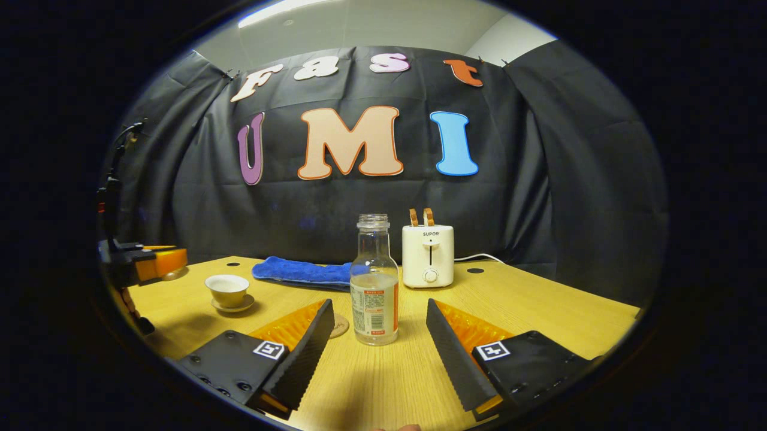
**Question:** width of the white toaster (millimeters)?
**Answer:** 125 mm.

**Question:** I need to know which is nearer the camera, the teacup or the white toaster.
**Answer:** The teacup.

**Question:** Ranking the towel and the round tan coaster @ <342, 324> by distance from the camera, which comes out farther?
**Answer:** The towel.

**Question:** Tell me the distance between the towel @ <302, 274> and the white toaster @ <427, 240>. (in millimeters)
**Answer:** 328 mm.

